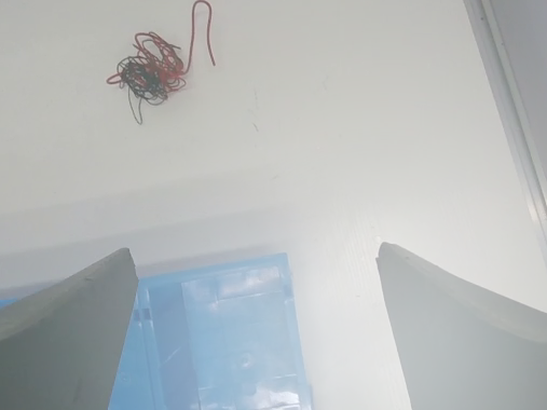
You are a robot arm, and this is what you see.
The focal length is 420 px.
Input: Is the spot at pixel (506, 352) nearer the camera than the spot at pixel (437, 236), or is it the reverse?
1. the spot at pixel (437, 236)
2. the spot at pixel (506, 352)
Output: 2. the spot at pixel (506, 352)
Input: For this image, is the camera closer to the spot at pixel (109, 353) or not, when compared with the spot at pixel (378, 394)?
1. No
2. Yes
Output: 2. Yes
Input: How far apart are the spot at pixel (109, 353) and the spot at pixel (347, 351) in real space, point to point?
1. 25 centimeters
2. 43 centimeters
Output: 2. 43 centimeters
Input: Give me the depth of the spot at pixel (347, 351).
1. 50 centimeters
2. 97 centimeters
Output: 1. 50 centimeters
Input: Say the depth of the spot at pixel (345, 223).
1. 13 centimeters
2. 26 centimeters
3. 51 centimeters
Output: 3. 51 centimeters
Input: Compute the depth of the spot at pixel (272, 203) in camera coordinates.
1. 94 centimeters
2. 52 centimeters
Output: 2. 52 centimeters
